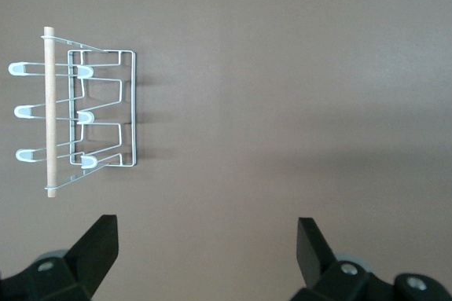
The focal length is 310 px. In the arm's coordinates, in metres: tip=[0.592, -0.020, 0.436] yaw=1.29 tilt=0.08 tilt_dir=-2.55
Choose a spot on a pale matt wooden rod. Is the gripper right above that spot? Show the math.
Pale matt wooden rod: at (50, 111)
Where the gripper would land: (235, 142)
Gap right in the image ≈ -0.263 m
Gap up in the image ≈ 0.069 m
Image right, in the arm's axes = (cos(yaw), sin(yaw)) = (cos(1.29), sin(1.29)) = (0.277, 0.961)
Image up, in the arm's axes = (-sin(yaw), cos(yaw)) = (-0.961, 0.277)
Move = gap right · image right + gap up · image up = -0.263 · (0.277, 0.961) + 0.069 · (-0.961, 0.277) = (-0.139, -0.234) m
New position = tip + move = (0.592, -0.020) + (-0.139, -0.234) = (0.453, -0.254) m
Distance to move = √((-0.139)² + (-0.234)²) = 0.272 m
Lined up (within 0.02 m)? 0.272 ≥ 0.02, so no
